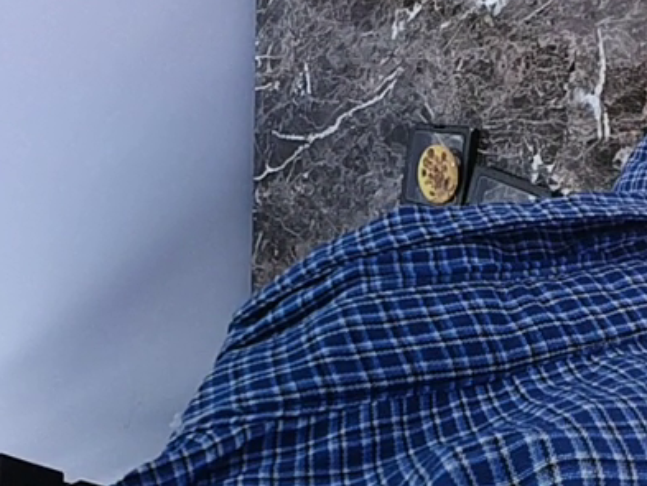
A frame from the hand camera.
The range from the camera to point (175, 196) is 0.682m.
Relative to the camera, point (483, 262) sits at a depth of 0.157m.
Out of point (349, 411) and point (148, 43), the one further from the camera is point (148, 43).
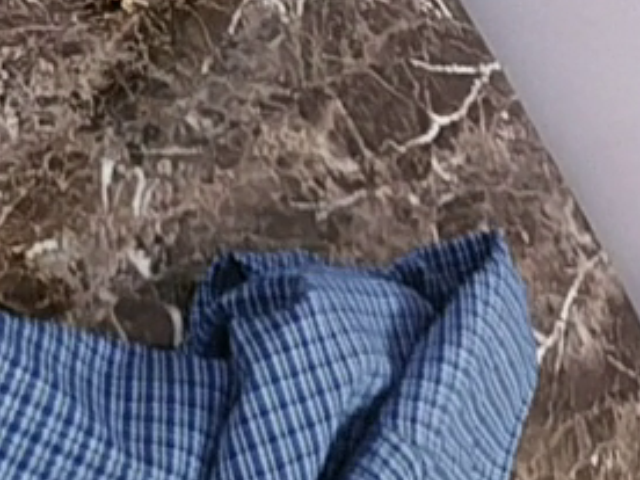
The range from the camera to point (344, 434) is 0.277m.
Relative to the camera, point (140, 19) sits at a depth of 0.400m.
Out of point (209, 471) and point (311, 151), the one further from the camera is point (311, 151).
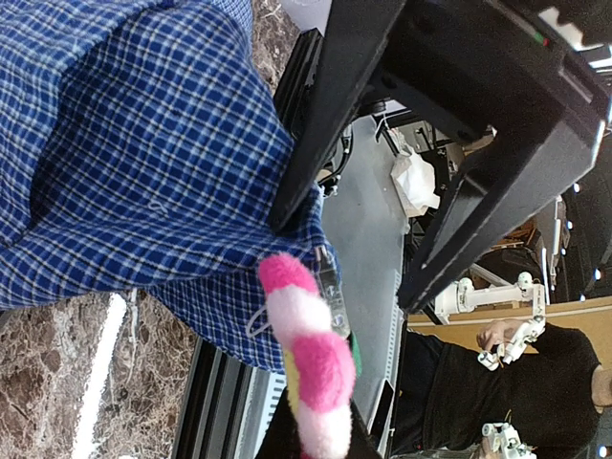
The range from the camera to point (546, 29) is 0.070m.
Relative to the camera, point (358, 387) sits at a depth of 0.540m.
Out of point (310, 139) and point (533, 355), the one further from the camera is point (533, 355).
